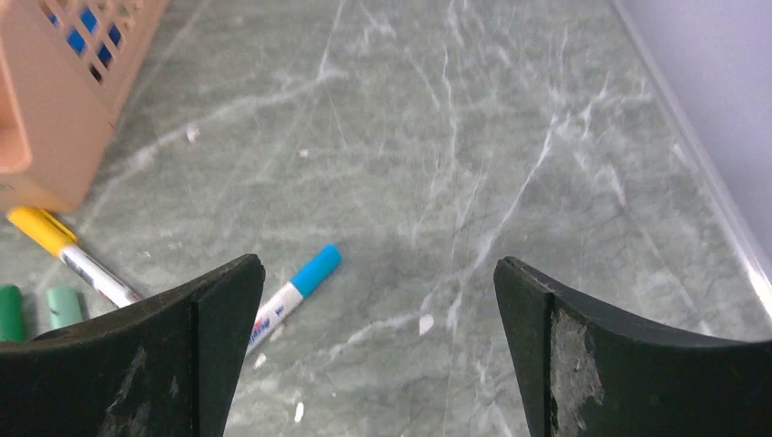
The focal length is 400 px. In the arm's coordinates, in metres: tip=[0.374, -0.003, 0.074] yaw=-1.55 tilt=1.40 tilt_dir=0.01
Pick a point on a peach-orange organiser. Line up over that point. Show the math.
Peach-orange organiser: at (73, 41)
Spot straight below the gripper: (375, 318)
Error right in the picture ~ -0.183 m
Error up in the picture ~ 0.146 m
Picture right, in the arm's axes = (cos(yaw), sin(yaw)) = (cos(-1.55), sin(-1.55)) = (0.021, -1.000)
Picture up, in the arm's axes = (-sin(yaw), cos(yaw)) = (1.000, 0.021)
Move = error right * picture right + error up * picture up = -0.183 * (0.021, -1.000) + 0.146 * (1.000, 0.021) = (0.142, 0.186) m
New position = tip + move = (0.374, -0.003) + (0.142, 0.186) = (0.516, 0.183) m
Length of the move = sqrt(0.142**2 + 0.186**2) = 0.234 m
Lined up to begin with (within 0.02 m)? 0.234 >= 0.02, so no
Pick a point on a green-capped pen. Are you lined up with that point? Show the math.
Green-capped pen: at (66, 314)
Spot straight below the gripper: (375, 318)
Error right in the picture ~ -0.153 m
Error up in the picture ~ -0.004 m
Picture right, in the arm's axes = (cos(yaw), sin(yaw)) = (cos(-1.55), sin(-1.55)) = (0.021, -1.000)
Picture up, in the arm's axes = (-sin(yaw), cos(yaw)) = (1.000, 0.021)
Move = error right * picture right + error up * picture up = -0.153 * (0.021, -1.000) + (-0.004) * (1.000, 0.021) = (-0.007, 0.153) m
New position = tip + move = (0.374, -0.003) + (-0.007, 0.153) = (0.367, 0.150) m
Length of the move = sqrt((-0.007)**2 + 0.153**2) = 0.153 m
Lined up (within 0.02 m)? 0.153 >= 0.02, so no
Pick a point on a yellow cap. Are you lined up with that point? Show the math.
Yellow cap: at (33, 220)
Spot straight below the gripper: (375, 318)
Error right in the picture ~ -0.190 m
Error up in the picture ~ 0.047 m
Picture right, in the arm's axes = (cos(yaw), sin(yaw)) = (cos(-1.55), sin(-1.55)) = (0.021, -1.000)
Picture up, in the arm's axes = (-sin(yaw), cos(yaw)) = (1.000, 0.021)
Move = error right * picture right + error up * picture up = -0.190 * (0.021, -1.000) + 0.047 * (1.000, 0.021) = (0.043, 0.191) m
New position = tip + move = (0.374, -0.003) + (0.043, 0.191) = (0.417, 0.188) m
Length of the move = sqrt(0.043**2 + 0.191**2) = 0.196 m
Lined up (within 0.02 m)? 0.196 >= 0.02, so no
